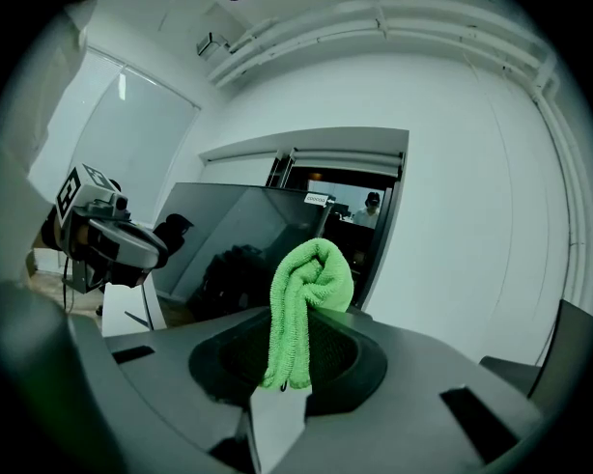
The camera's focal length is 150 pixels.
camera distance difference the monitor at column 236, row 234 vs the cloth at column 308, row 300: 8 centimeters
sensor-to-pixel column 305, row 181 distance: 106 centimeters
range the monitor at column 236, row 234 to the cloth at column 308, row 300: 12 centimeters
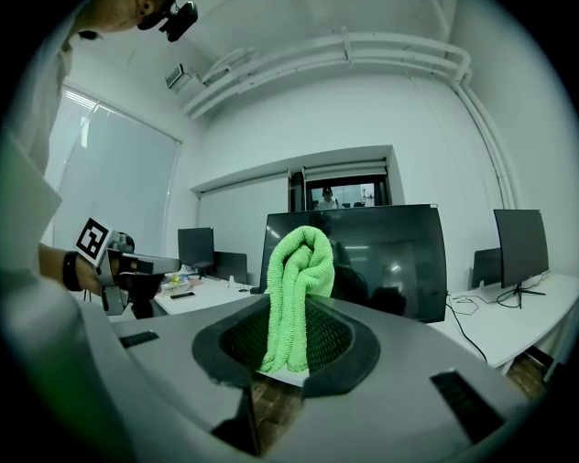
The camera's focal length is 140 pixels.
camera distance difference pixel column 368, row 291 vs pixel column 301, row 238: 24 centimeters
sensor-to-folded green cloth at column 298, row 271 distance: 10 centimeters
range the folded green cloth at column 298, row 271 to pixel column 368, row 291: 36 centimeters
